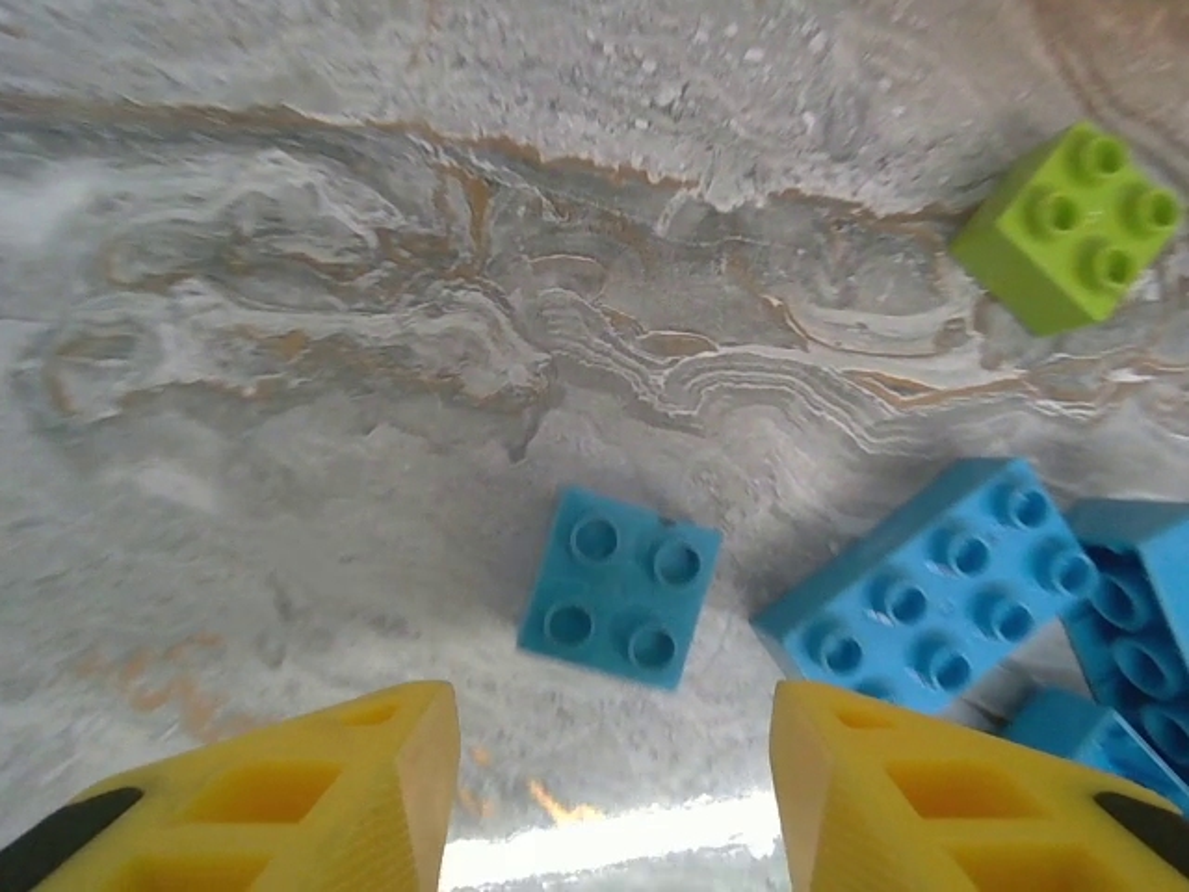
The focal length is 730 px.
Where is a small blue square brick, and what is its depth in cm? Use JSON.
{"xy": [617, 586], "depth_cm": 13.6}
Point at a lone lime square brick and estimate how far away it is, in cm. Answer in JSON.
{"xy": [1072, 227], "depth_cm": 14.8}
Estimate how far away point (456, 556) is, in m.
0.152
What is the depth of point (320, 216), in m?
0.151
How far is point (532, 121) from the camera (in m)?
0.157
